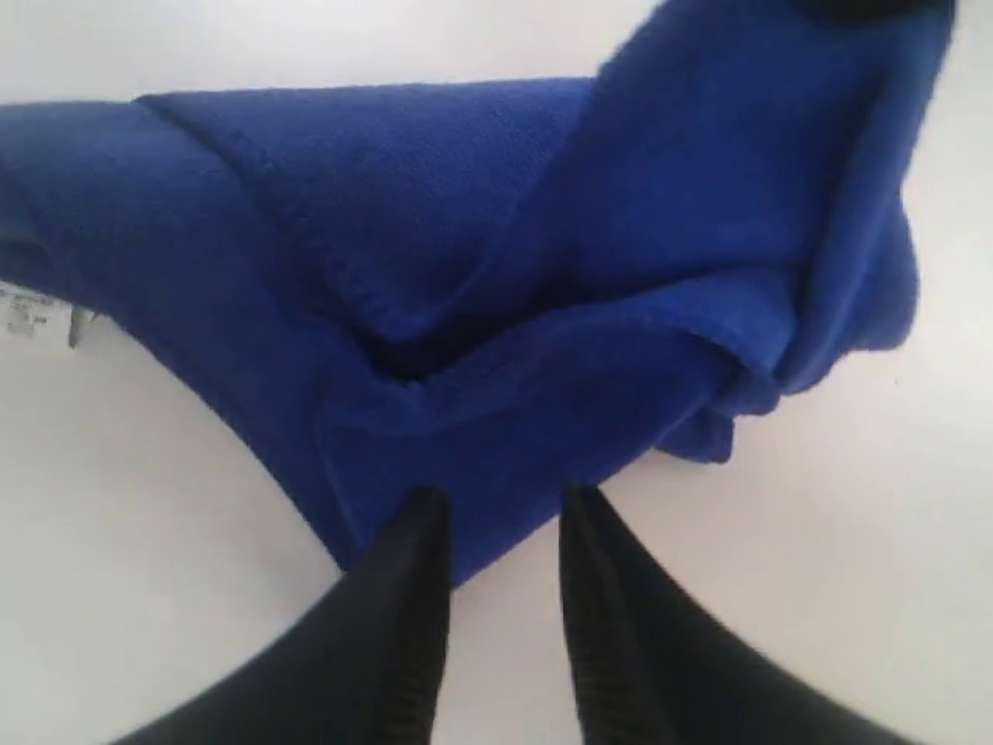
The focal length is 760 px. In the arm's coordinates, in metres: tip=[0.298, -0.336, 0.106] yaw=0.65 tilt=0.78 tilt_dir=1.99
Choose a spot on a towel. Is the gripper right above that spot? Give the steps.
Towel: at (467, 280)
Going straight down, the gripper lands at: (424, 589)
Error right in the picture ≈ 0.001 m
Error up in the picture ≈ 0.067 m
Picture right, in the arm's axes = (cos(yaw), sin(yaw)) = (cos(0.65), sin(0.65)) = (0.796, 0.605)
Picture up, in the arm's axes = (-sin(yaw), cos(yaw)) = (-0.605, 0.796)
Move = error right · picture right + error up · picture up = 0.001 · (0.796, 0.605) + 0.067 · (-0.605, 0.796) = (-0.040, 0.054) m
Goal = tip + move = (0.298, -0.336) + (-0.040, 0.054) = (0.258, -0.282) m
Distance to move = √((-0.040)² + 0.054²) = 0.067 m
Lined up (within 0.02 m)? 0.067 ≥ 0.02, so no
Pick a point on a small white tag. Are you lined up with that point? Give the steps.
Small white tag: at (39, 318)
Going straight down, the gripper lands at: (424, 589)
Error right in the picture ≈ -0.102 m
Error up in the picture ≈ 0.064 m
Picture right, in the arm's axes = (cos(yaw), sin(yaw)) = (cos(0.65), sin(0.65)) = (0.796, 0.605)
Picture up, in the arm's axes = (-sin(yaw), cos(yaw)) = (-0.605, 0.796)
Move = error right · picture right + error up · picture up = -0.102 · (0.796, 0.605) + 0.064 · (-0.605, 0.796) = (-0.120, -0.011) m
Goal = tip + move = (0.298, -0.336) + (-0.120, -0.011) = (0.178, -0.347) m
Distance to move = √((-0.120)² + (-0.011)²) = 0.121 m
Lined up (within 0.02 m)? 0.121 ≥ 0.02, so no
